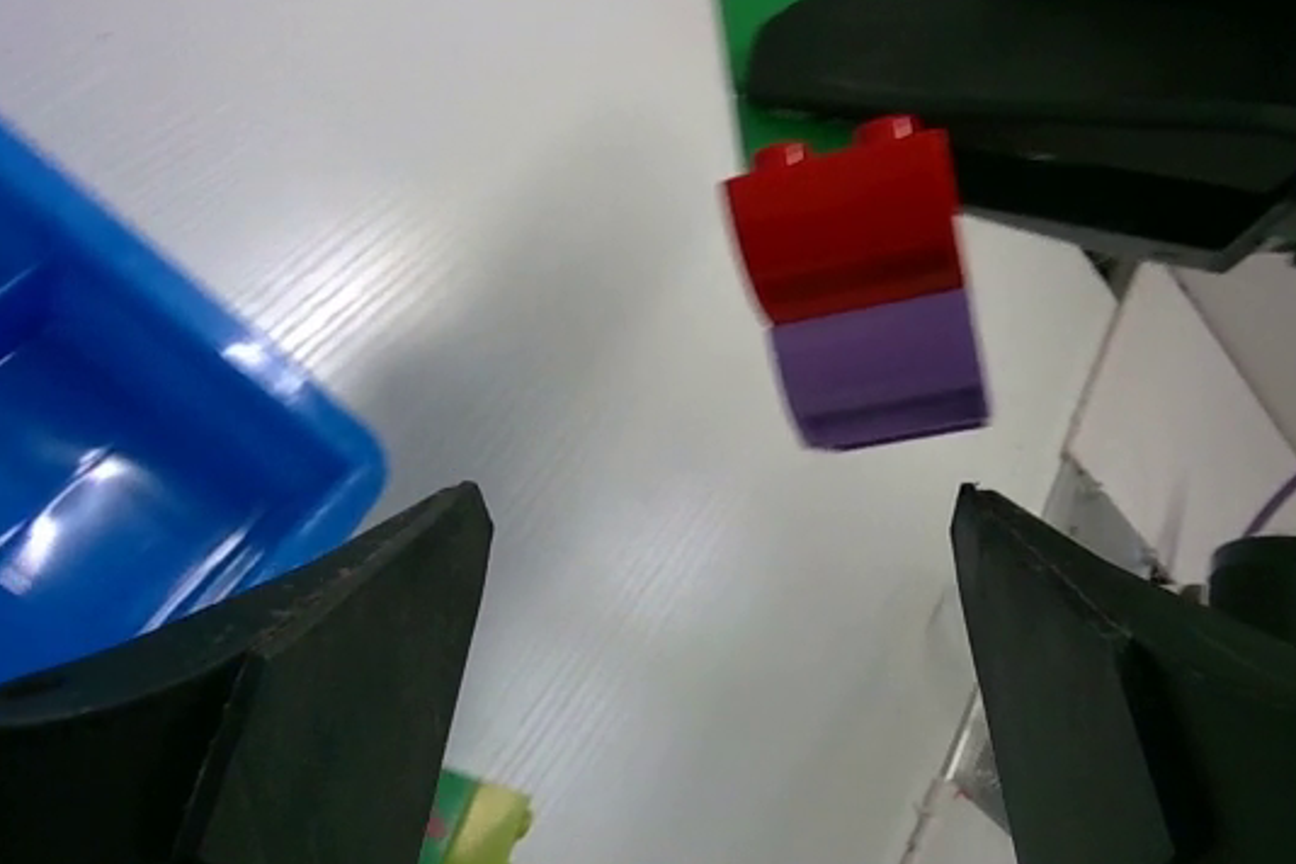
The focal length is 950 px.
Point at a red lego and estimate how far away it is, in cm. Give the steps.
Position in the image: (843, 231)
Edge pixels: (738, 240), (956, 196)
Size in the image = sqrt((956 - 738)^2 + (240 - 196)^2) = 222 px
Actual size ≈ 3.2 cm
Distance = focal length * actual size / size in the image = 950 * 3.2 / 222 = 13.7 cm
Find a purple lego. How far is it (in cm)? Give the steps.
Position in the image: (887, 372)
Edge pixels: (784, 395), (977, 356)
Size in the image = sqrt((977 - 784)^2 + (395 - 356)^2) = 197 px
Actual size ≈ 3.1 cm
Distance = focal length * actual size / size in the image = 950 * 3.1 / 197 = 14.9 cm
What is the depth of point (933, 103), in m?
0.136
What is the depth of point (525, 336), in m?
0.357
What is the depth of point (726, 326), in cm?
41.9
